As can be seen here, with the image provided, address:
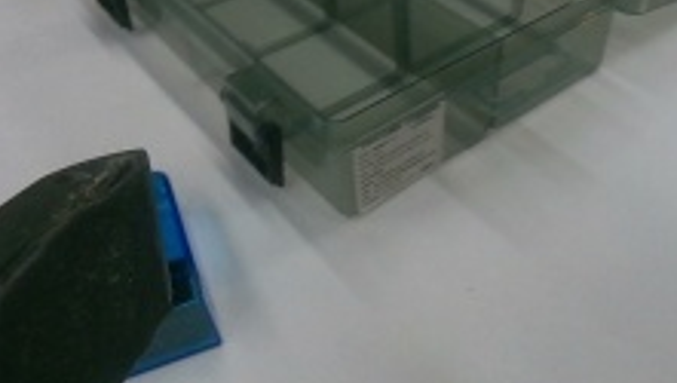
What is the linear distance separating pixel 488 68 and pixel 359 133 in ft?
0.17

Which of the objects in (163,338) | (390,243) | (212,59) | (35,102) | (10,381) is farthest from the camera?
(35,102)

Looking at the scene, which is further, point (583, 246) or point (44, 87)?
point (44, 87)

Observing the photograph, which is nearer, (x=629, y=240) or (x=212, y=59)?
(x=629, y=240)

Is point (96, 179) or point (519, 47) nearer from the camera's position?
point (96, 179)

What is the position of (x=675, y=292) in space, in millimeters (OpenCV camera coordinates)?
(96, 29, 178)

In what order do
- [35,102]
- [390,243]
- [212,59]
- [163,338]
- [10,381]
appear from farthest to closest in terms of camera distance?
[35,102]
[212,59]
[390,243]
[163,338]
[10,381]

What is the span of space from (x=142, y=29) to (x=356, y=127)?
15.2 centimetres

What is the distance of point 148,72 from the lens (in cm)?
27.4

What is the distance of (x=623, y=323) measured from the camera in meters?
0.17

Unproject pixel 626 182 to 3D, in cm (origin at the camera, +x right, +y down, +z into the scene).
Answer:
(9.6, -0.3, 21.0)

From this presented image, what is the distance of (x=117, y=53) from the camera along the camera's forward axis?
28.5 cm

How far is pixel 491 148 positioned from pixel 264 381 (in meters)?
0.11

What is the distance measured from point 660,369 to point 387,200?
96 millimetres

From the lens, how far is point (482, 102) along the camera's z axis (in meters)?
0.21

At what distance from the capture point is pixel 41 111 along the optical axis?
26.2 centimetres

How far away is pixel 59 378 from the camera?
0.07 meters

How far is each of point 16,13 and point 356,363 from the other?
236 millimetres

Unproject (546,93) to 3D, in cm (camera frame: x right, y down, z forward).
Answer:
(7.7, -3.6, 23.8)

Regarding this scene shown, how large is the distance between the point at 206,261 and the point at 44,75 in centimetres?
12.4

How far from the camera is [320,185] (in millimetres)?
213

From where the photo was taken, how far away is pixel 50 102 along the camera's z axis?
266 mm

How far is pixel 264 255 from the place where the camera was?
0.20m
